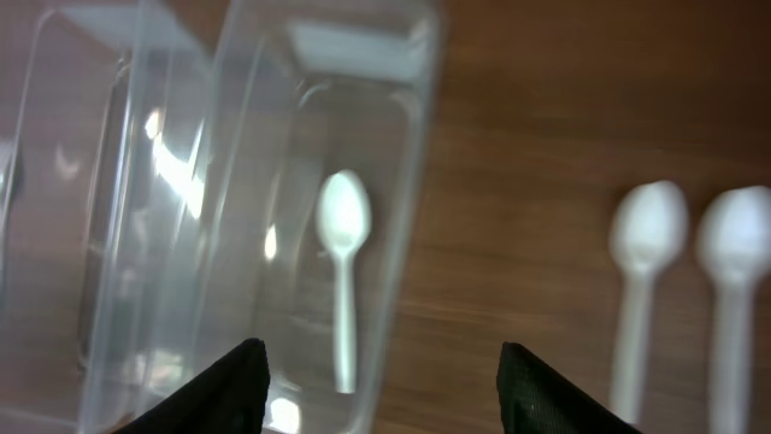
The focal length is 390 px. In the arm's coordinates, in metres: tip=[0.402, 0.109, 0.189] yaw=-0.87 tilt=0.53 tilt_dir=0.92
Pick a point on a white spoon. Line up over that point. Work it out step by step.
White spoon: pixel (652, 217)
Going straight down, the gripper lands at: (416, 286)
Offset right in the picture ≈ 0.162 m
Offset up in the picture ≈ 0.051 m
Picture right, in the arm's axes = (cos(yaw), sin(yaw)) = (cos(-0.87), sin(-0.87)) = (0.645, -0.764)
Picture up, in the arm's axes = (-sin(yaw), cos(yaw)) = (0.764, 0.645)
Move = offset right × picture right + offset up × picture up = 0.162 × (0.645, -0.764) + 0.051 × (0.764, 0.645) = (0.143, -0.091) m
New position = tip + move = (0.402, 0.109) + (0.143, -0.091) = (0.545, 0.018) m
Length of the move = √(0.143² + (-0.091)²) = 0.169 m
Lined up to begin with (within 0.02 m)? 0.169 ≥ 0.02, so no
